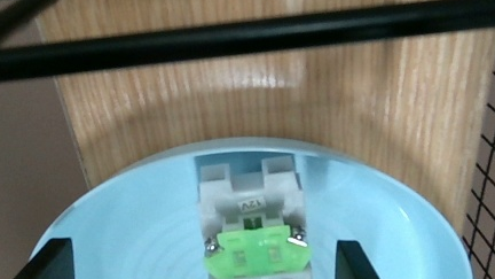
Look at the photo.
Shift needed to aim at the button at (252, 257), excluding any forward motion, in cm? right: 1.7 centimeters and up: 0.7 centimeters
From the wrist camera's point of view, how high or low is the plate at (125, 277) relative to the gripper's aim, in cm? down: 2.0 centimeters
Relative to where the hand is now, is the plate at (125, 277) left or right? left
How far ahead along the tool axis is the plate at (125, 277) from the TCP, in cm? approx. 3.0 centimeters
